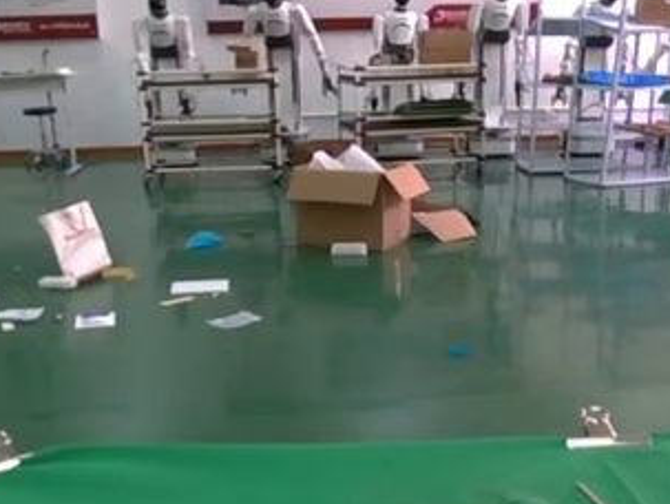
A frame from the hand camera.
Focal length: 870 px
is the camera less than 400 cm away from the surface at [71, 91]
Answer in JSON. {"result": false}
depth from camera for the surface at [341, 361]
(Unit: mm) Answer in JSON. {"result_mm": 2954}
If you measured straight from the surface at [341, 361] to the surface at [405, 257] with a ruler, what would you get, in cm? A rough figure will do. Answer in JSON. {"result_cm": 127}
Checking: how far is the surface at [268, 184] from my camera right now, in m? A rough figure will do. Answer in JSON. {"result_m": 5.66}
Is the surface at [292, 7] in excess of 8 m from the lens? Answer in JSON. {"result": false}
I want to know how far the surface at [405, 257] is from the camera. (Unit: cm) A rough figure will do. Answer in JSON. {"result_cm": 414}
